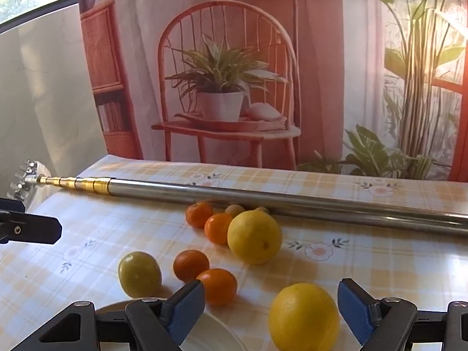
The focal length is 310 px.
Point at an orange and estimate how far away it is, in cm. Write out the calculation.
Position in the image: (219, 284)
Edges: (212, 268), (226, 304)
Size in pixels = √((226 − 212)² + (304 − 268)²) = 39 px
True size ≈ 3.5 cm
Depth = focal length × true size ÷ size in pixels = 310 × 3.5 ÷ 39 = 27.8 cm
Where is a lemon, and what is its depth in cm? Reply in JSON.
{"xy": [303, 312], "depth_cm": 21.2}
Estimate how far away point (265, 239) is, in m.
0.298
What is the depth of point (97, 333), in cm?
6.9
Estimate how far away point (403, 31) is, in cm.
54.2
